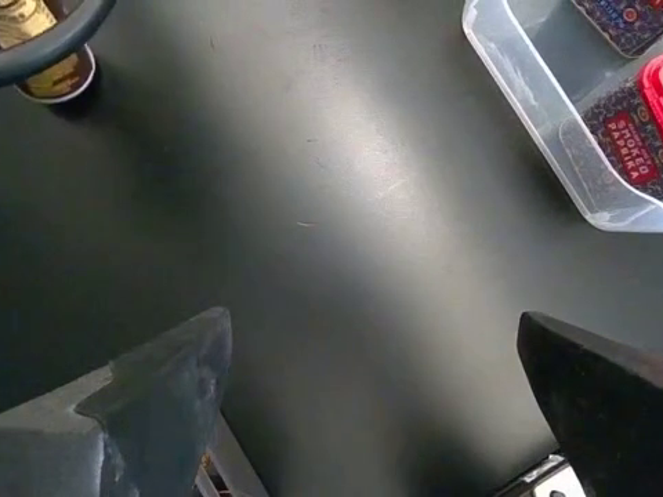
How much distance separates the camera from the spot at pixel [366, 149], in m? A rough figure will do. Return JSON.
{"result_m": 0.29}
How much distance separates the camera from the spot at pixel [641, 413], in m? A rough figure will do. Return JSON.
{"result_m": 0.07}
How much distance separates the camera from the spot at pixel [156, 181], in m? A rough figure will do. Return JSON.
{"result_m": 0.29}
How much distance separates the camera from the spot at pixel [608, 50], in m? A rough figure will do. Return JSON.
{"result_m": 0.28}
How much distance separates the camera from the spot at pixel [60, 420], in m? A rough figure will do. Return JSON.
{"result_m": 0.06}
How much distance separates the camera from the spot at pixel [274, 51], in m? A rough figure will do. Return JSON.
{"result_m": 0.29}
